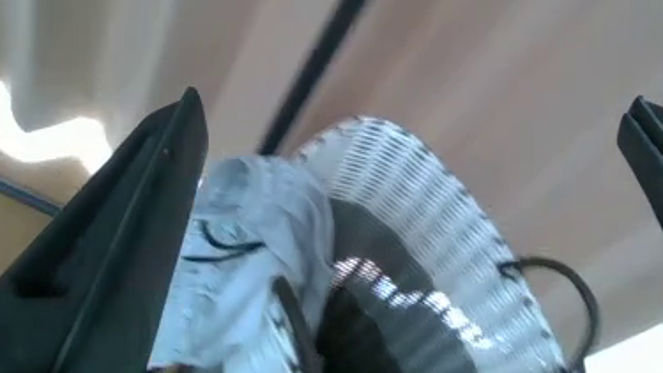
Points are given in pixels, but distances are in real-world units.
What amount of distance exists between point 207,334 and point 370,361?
0.442m

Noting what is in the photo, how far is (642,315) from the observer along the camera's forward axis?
94.7cm

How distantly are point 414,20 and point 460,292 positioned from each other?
0.327m

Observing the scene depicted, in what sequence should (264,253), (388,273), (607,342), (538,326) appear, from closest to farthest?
(264,253), (538,326), (388,273), (607,342)

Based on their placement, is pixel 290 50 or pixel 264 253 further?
pixel 290 50

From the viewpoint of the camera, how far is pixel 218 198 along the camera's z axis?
16.87 inches

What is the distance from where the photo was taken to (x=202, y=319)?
1.526 ft

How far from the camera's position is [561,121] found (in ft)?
2.360

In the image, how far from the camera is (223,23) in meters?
0.716

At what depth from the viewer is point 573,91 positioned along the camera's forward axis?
67.8 centimetres

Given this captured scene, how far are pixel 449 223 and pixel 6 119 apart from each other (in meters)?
0.681

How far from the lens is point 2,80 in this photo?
2.828 feet

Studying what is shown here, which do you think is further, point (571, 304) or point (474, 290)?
point (571, 304)

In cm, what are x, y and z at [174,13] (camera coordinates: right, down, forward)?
(-19.4, -21.5, 71.4)

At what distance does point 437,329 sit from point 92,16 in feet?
1.944

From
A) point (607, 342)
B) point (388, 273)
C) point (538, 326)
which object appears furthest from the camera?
point (607, 342)

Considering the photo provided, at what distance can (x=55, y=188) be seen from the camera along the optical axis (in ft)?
2.920

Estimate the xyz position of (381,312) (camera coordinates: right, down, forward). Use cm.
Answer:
(7.2, 17.7, 83.1)

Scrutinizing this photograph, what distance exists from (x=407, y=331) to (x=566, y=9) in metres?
0.461

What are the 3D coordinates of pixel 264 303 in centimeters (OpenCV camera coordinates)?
(-4.9, 8.6, 44.2)

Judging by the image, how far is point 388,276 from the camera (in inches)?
31.59

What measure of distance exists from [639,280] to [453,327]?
392mm

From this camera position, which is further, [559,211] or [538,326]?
[559,211]
